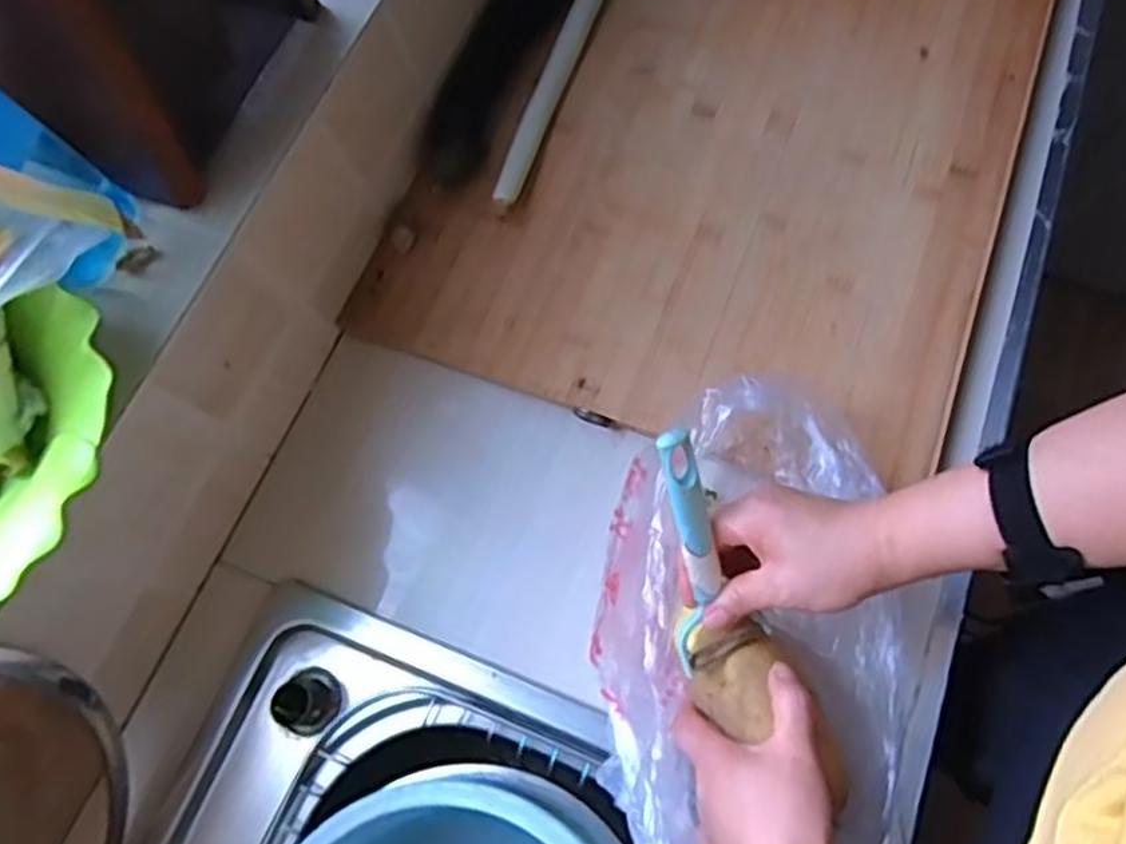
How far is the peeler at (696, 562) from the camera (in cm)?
47.4
